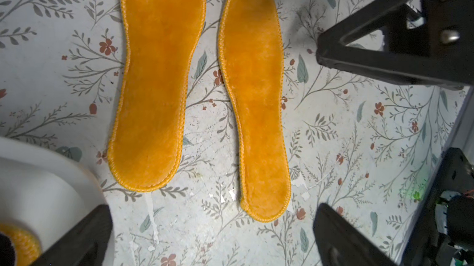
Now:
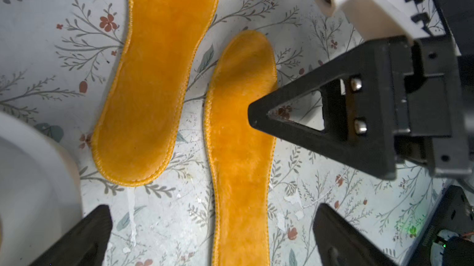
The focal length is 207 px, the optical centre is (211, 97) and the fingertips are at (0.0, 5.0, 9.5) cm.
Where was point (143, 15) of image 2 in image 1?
[138, 34]
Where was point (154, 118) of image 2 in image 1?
[160, 127]
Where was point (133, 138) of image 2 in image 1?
[144, 149]
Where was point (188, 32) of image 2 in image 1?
[181, 43]
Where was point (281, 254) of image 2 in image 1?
[292, 234]
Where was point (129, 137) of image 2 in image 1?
[141, 148]
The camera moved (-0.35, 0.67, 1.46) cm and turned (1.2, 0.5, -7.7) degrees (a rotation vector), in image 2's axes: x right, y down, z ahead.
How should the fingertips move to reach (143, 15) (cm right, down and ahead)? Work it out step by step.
Same point in image 1: (138, 34)
Lens distortion: small
With the camera's turn undone = (138, 34) rotated by (-1.2, -0.5, 7.7) degrees = (145, 29)
Disparity in y = 29 - 15 = 14 px
Pixels from centre = 29 - 97 = -68 px
Depth = (focal length × move down - pixels from centre × move ahead) / disparity = (207 × 0.67 - (-68) × 1.46) / 14 = (138.69 - (-99.28)) / 14 = 237.97 / 14 = 17.0 cm
Right of the camera ≈ -5.5 cm
Down from the camera ≈ -6.4 cm
From the fingertips = (right, down, depth) - fingertips = (-5.5, -6.4, 17.0) - (0.0, 5.0, 9.5) = (-5.5, -11.4, 7.5) cm
Between the fingers? no
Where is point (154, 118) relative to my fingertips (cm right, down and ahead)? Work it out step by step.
Same point in image 1: (160, 127)
Lens distortion: small
With the camera's turn undone = (160, 127) rotated by (-1.2, -0.5, 7.7) degrees = (154, 124)
Disparity in y = 124 - 118 = 6 px, too small to triangulate
Depth by eye ≈ 16.3 cm
Right of the camera ≈ -4.5 cm
Down from the camera ≈ 1.5 cm
From the fingertips = (right, down, depth) - fingertips = (-4.5, 1.5, 16.3) - (0.0, 5.0, 9.5) = (-4.5, -3.5, 6.8) cm
Between the fingers? no
